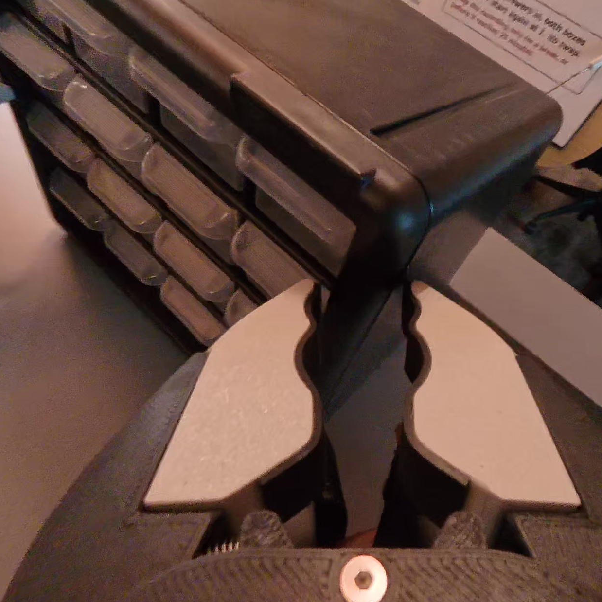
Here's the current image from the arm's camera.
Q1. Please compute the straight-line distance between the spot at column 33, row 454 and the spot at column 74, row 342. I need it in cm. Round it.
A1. 7

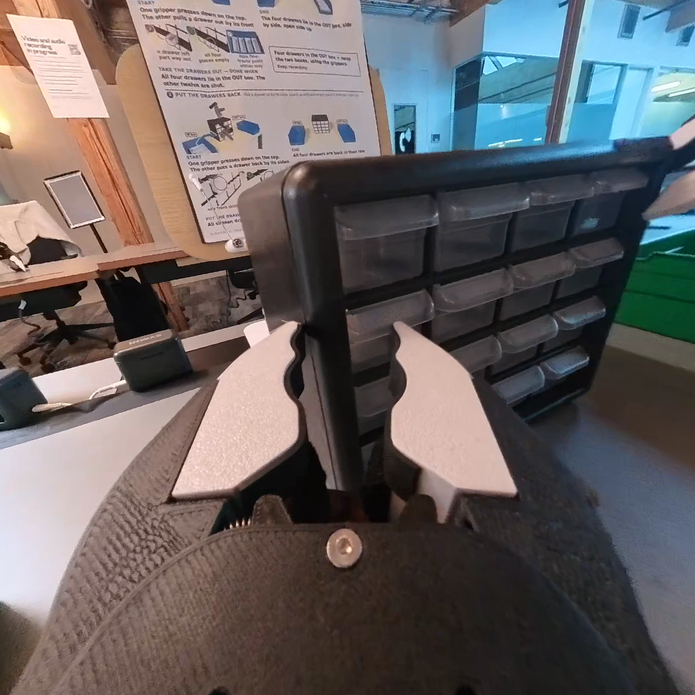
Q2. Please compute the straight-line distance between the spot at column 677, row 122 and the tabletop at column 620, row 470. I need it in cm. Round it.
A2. 768

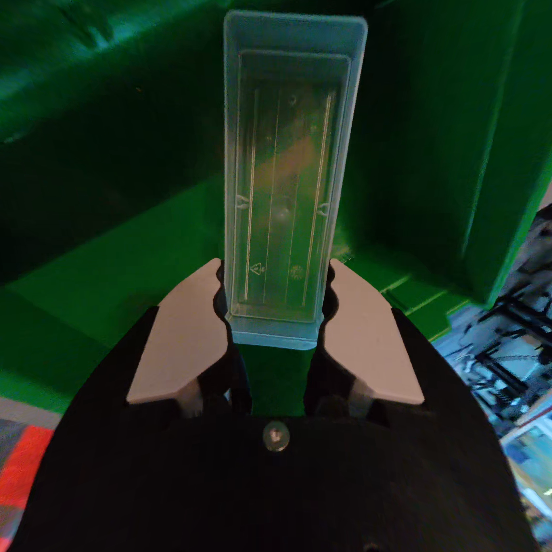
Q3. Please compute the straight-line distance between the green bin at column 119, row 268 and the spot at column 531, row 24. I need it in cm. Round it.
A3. 23

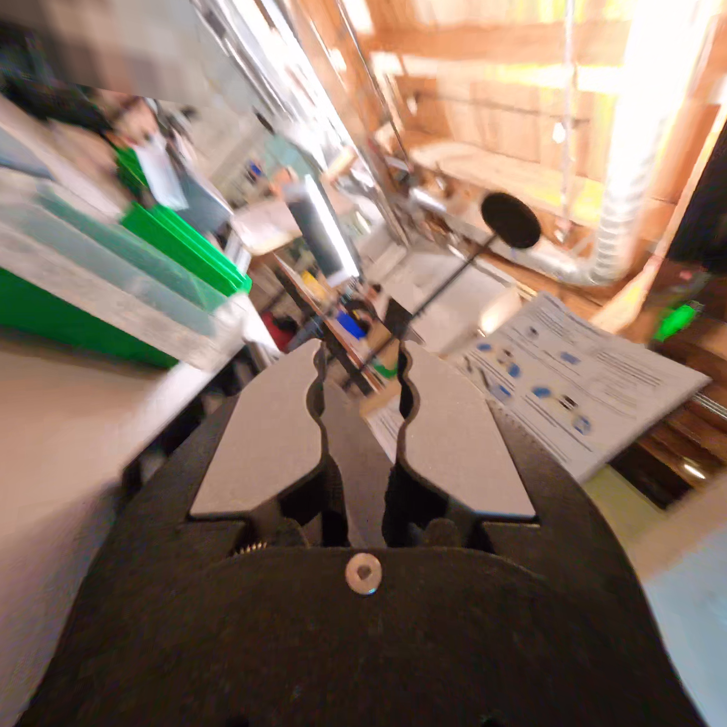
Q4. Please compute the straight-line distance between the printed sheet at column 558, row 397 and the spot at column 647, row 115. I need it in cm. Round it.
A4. 197

